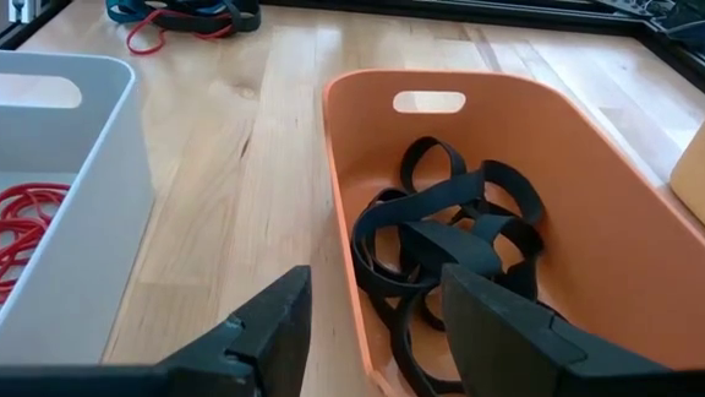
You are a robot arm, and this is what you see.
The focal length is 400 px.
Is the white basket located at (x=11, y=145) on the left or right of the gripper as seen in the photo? left
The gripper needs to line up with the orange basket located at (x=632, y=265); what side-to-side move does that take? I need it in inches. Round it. 5 right
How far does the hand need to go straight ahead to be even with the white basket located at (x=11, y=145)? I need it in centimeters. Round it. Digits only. 15
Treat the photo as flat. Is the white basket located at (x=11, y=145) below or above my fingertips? above
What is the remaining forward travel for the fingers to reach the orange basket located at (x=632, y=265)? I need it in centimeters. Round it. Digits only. 7
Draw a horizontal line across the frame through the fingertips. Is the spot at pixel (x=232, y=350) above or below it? below
